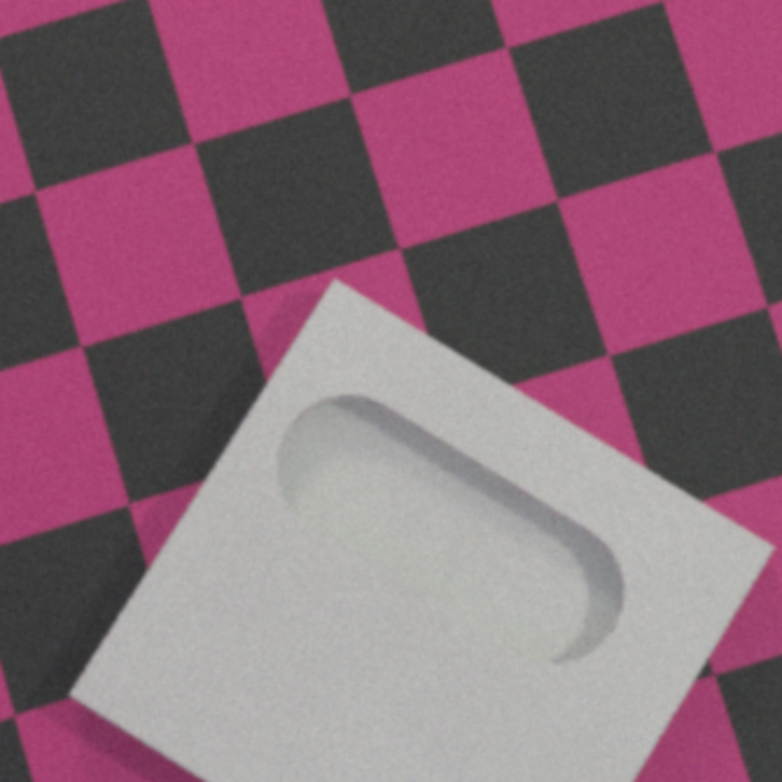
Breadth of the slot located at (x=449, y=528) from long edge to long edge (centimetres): 4 cm
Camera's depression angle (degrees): 80°
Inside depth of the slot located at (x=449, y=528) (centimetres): 1 cm
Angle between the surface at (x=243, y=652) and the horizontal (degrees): 0°
